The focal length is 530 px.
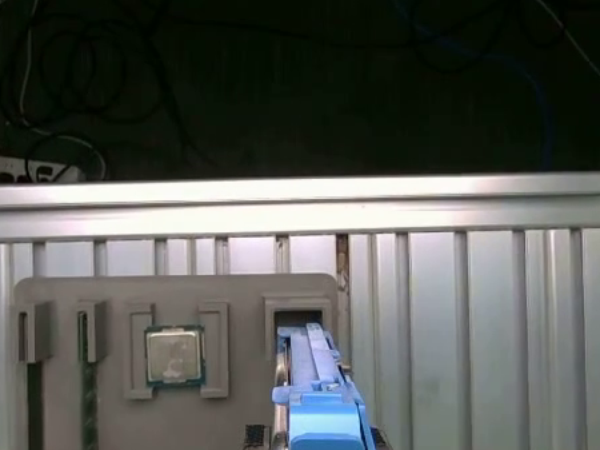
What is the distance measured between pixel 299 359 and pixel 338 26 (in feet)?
3.700

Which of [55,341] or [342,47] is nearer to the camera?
[55,341]

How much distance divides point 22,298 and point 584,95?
1.276 metres

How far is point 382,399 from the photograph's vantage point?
0.349m

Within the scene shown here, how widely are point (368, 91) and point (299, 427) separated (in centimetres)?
114.2

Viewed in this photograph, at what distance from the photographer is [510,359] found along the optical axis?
0.354m

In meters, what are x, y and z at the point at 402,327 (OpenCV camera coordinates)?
(0.068, 0.069, 0.353)

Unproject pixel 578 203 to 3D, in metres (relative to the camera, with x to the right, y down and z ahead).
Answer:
(0.189, -0.014, 0.360)

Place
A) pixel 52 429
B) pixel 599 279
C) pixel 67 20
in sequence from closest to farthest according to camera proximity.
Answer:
pixel 52 429 < pixel 599 279 < pixel 67 20

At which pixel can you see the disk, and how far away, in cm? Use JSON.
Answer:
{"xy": [312, 358], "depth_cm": 19.0}

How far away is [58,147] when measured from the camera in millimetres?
1166

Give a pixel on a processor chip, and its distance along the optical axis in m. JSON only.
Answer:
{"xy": [171, 355], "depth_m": 0.323}

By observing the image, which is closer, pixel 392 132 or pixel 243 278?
pixel 243 278

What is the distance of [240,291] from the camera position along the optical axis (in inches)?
13.35

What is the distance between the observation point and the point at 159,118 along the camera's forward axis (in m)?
1.176

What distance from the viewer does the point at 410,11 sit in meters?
1.210

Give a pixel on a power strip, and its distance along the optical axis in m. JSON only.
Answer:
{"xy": [19, 166], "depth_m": 1.140}

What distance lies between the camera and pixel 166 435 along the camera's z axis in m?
0.332

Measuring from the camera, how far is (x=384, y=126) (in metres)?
1.202

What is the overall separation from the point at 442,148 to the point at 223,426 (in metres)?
0.997
